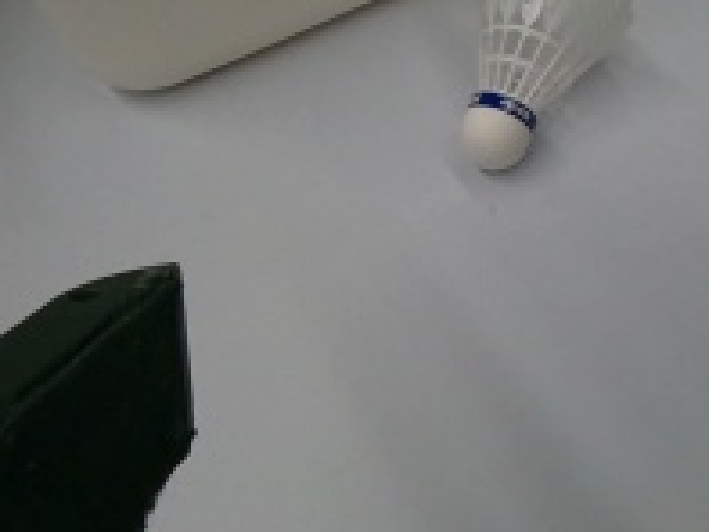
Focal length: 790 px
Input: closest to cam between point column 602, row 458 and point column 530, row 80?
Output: point column 602, row 458
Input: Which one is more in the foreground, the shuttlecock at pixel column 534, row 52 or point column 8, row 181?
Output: shuttlecock at pixel column 534, row 52
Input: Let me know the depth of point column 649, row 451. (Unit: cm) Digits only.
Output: 21.8
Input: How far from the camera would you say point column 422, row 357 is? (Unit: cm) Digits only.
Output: 25.0
